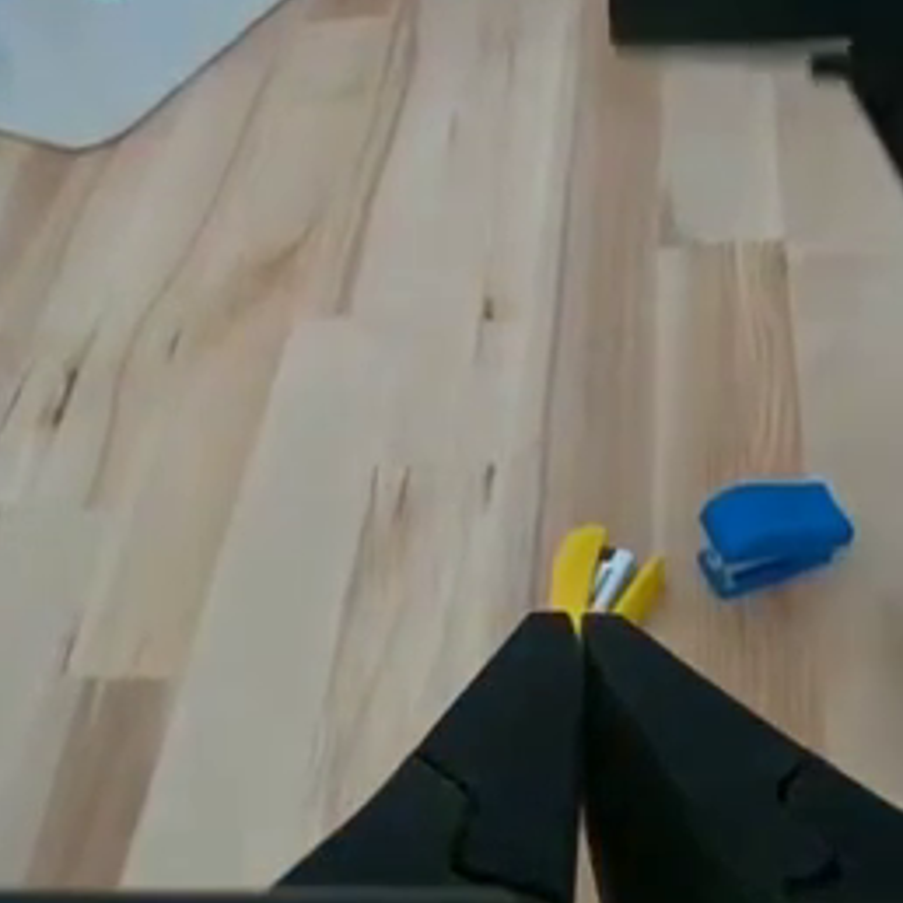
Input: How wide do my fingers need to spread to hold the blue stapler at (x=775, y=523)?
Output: It's about 2.7 cm across.
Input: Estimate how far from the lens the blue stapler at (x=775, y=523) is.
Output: About 29.8 cm from the camera.
